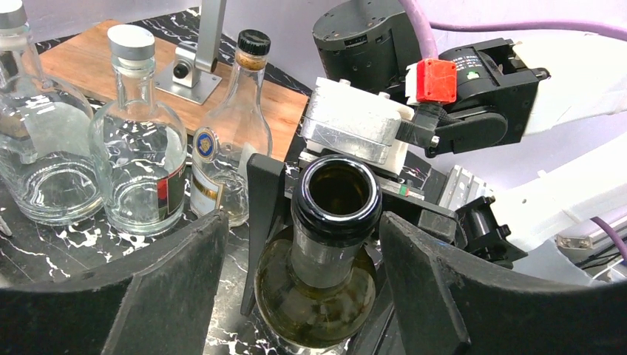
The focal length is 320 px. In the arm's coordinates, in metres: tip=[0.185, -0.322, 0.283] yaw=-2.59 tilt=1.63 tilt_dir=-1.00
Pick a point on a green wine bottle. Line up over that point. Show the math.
Green wine bottle: pixel (314, 277)
Going straight down, the gripper lands at: (279, 263)
Offset right in the image ≈ 0.007 m
Offset up in the image ≈ -0.025 m
Image right, in the arm's axes = (cos(yaw), sin(yaw)) = (cos(-2.59), sin(-2.59)) = (-0.852, -0.524)
Image up, in the arm's axes = (-sin(yaw), cos(yaw)) = (0.524, -0.852)
Move = offset right × image right + offset up × image up = 0.007 × (-0.852, -0.524) + (-0.025) × (0.524, -0.852) = (-0.019, 0.018) m
New position = tip + move = (0.185, -0.322) + (-0.019, 0.018) = (0.166, -0.304) m
Distance to move = √((-0.019)² + 0.018²) = 0.026 m
Lined up before the move (within 0.02 m)? 0.026 ≥ 0.02, so no
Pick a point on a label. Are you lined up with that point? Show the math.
Label: pixel (205, 191)
Going straight down, the gripper lands at: (279, 263)
Offset right in the image ≈ -0.063 m
Offset up in the image ≈ 0.159 m
Image right, in the arm's axes = (cos(yaw), sin(yaw)) = (cos(-2.59), sin(-2.59)) = (-0.852, -0.524)
Image up, in the arm's axes = (-sin(yaw), cos(yaw)) = (0.524, -0.852)
Move = offset right × image right + offset up × image up = -0.063 × (-0.852, -0.524) + 0.159 × (0.524, -0.852) = (0.137, -0.102) m
New position = tip + move = (0.185, -0.322) + (0.137, -0.102) = (0.322, -0.424) m
Distance to move = √(0.137² + (-0.102)²) = 0.171 m
Lined up (within 0.02 m)? 0.171 ≥ 0.02, so no
